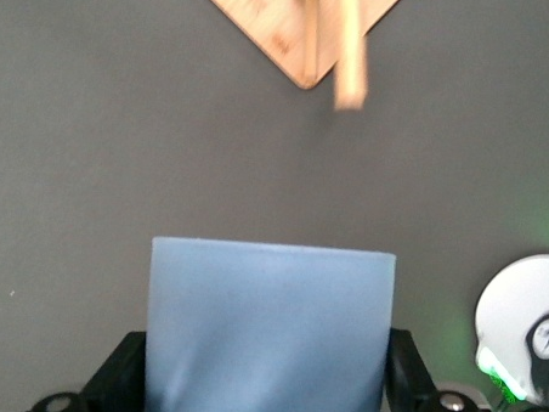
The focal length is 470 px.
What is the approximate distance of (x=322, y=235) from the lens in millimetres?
531

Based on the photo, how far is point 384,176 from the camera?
51.0 centimetres

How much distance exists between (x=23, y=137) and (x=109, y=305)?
20.9 centimetres

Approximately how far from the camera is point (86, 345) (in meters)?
0.573

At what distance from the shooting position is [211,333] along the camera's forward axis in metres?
0.128

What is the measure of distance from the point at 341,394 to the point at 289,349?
21mm

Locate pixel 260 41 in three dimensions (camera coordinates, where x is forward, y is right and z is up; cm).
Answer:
(45.7, -1.3, 16.2)

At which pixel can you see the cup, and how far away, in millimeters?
(269, 356), 126 millimeters

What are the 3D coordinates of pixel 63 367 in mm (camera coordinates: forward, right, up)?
(583, -255, -196)

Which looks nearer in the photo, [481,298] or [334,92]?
[334,92]

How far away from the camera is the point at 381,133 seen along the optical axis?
1.625 ft

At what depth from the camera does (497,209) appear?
52.2 cm

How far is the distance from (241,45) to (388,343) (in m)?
0.387

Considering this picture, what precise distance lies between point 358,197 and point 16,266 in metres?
0.394

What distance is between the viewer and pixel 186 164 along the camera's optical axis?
0.505m

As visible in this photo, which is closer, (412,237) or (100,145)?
(100,145)

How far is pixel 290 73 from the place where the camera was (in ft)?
1.532

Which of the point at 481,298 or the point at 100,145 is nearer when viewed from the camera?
the point at 100,145
